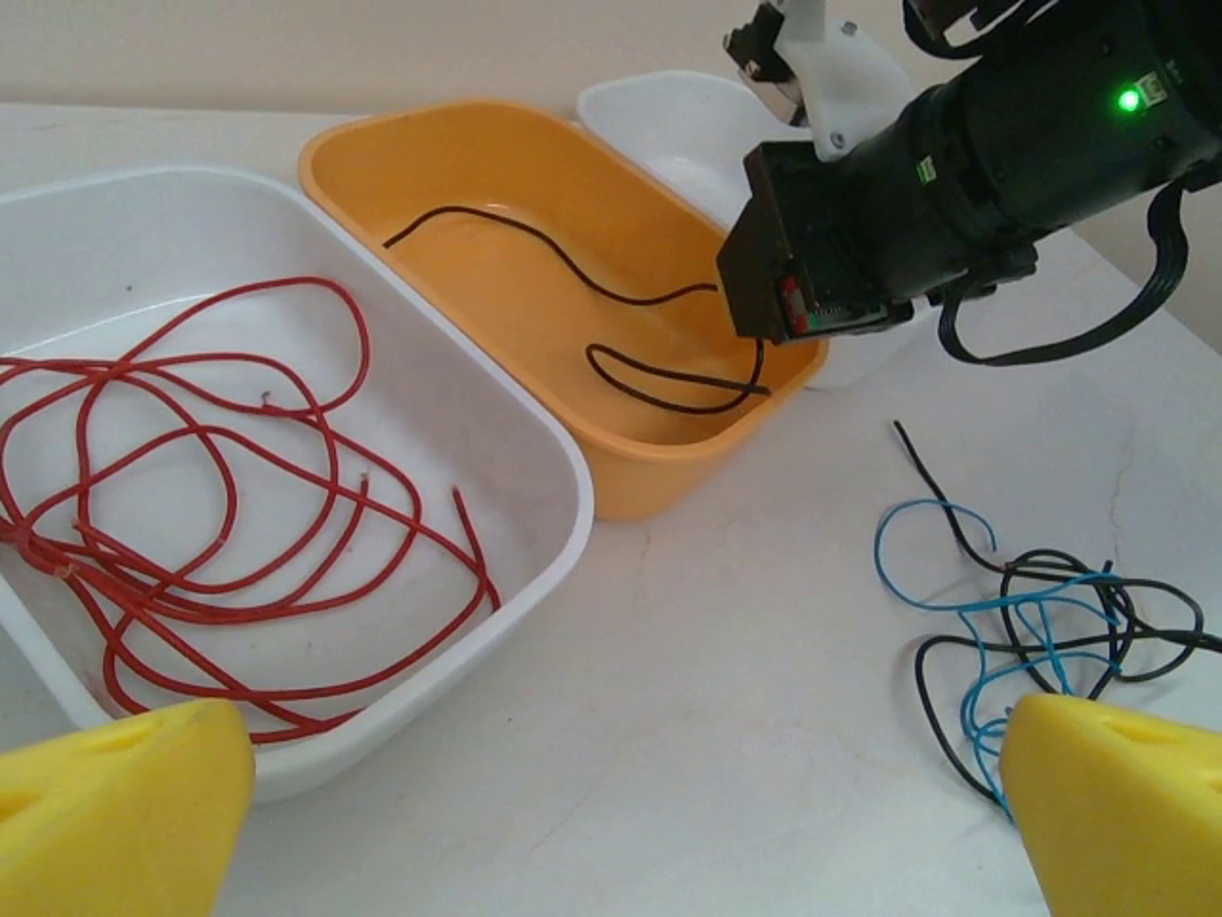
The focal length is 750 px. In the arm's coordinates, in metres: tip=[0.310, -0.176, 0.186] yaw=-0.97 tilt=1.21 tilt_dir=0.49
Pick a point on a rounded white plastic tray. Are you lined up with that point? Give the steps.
Rounded white plastic tray: pixel (104, 256)
Spot straight below the gripper: below the image
Offset right in the image ≈ -0.183 m
Offset up in the image ≈ 0.231 m
Image right, in the arm's axes = (cos(yaw), sin(yaw)) = (cos(-0.97), sin(-0.97)) = (0.565, -0.825)
Image up, in the arm's axes = (-sin(yaw), cos(yaw)) = (0.825, 0.565)
Move = offset right · image right + offset up · image up = -0.183 · (0.565, -0.825) + 0.231 · (0.825, 0.565) = (0.087, 0.281) m
Target = tip + move = (0.310, -0.176) + (0.087, 0.281) = (0.397, 0.105) m
Distance to move = √(0.087² + 0.281²) = 0.294 m
Lined up (within 0.02 m)? 0.294 ≥ 0.02, so no
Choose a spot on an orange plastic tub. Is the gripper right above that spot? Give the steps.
Orange plastic tub: pixel (499, 157)
Spot straight below the gripper: below the image
Offset right in the image ≈ -0.036 m
Offset up in the image ≈ 0.379 m
Image right, in the arm's axes = (cos(yaw), sin(yaw)) = (cos(-0.97), sin(-0.97)) = (0.565, -0.825)
Image up, in the arm's axes = (-sin(yaw), cos(yaw)) = (0.825, 0.565)
Move = offset right · image right + offset up · image up = -0.036 · (0.565, -0.825) + 0.379 · (0.825, 0.565) = (0.292, 0.244) m
Target = tip + move = (0.310, -0.176) + (0.292, 0.244) = (0.602, 0.068) m
Distance to move = √(0.292² + 0.244²) = 0.381 m
Lined up (within 0.02 m)? 0.381 ≥ 0.02, so no
